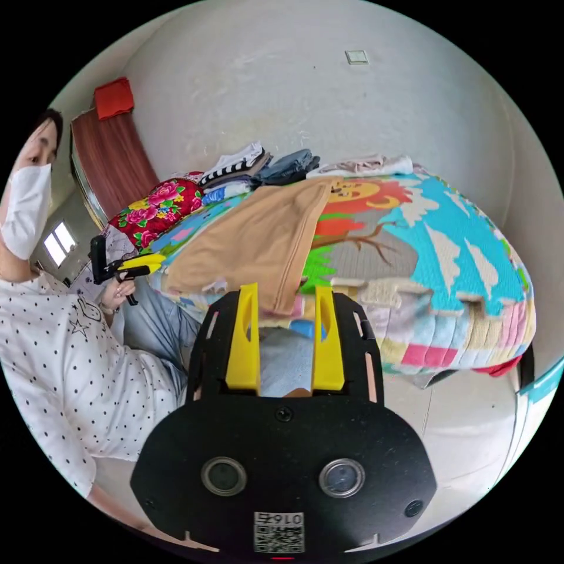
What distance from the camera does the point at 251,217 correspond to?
1.868 ft

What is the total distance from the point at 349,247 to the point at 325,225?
119 mm

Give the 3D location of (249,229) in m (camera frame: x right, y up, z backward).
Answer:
(-0.112, 0.188, -0.505)

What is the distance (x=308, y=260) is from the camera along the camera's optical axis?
1.037 ft

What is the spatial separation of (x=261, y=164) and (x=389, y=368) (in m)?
1.452

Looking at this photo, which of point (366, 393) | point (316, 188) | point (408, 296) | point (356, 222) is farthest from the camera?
point (316, 188)

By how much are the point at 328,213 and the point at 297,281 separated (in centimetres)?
27.5

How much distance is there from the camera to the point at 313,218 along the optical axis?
0.407 metres

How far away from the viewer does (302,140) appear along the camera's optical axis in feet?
3.343

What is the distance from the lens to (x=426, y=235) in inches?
10.32

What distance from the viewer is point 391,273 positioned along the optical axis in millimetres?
234

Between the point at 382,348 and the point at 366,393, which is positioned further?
the point at 382,348

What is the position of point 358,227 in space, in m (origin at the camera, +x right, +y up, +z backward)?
(0.173, 0.141, -0.347)

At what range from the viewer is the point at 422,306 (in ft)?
0.657

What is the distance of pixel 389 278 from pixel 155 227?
1.533 metres

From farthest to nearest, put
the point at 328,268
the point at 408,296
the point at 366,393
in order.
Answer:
the point at 328,268
the point at 408,296
the point at 366,393

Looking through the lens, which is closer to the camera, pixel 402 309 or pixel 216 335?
pixel 216 335

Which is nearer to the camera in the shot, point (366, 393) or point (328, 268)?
point (366, 393)

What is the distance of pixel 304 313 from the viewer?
0.896ft

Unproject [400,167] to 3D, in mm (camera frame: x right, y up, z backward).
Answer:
(590, 610, -575)

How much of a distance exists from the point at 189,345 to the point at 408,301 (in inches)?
50.11

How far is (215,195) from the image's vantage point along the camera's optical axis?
1.185m

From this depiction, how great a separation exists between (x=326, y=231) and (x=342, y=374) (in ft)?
1.186
